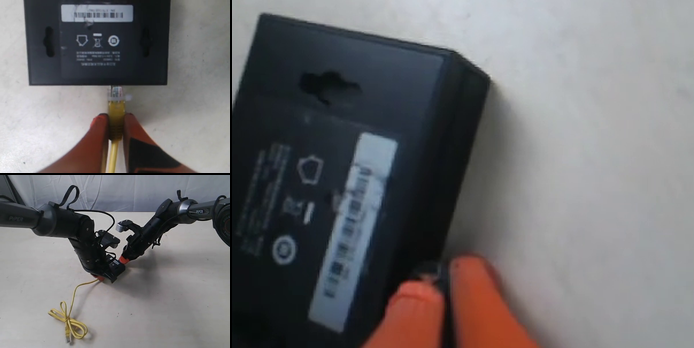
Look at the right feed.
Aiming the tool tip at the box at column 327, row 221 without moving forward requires 2.4 cm to the left and 2.0 cm up.
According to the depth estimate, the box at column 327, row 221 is 11.2 cm from the camera.
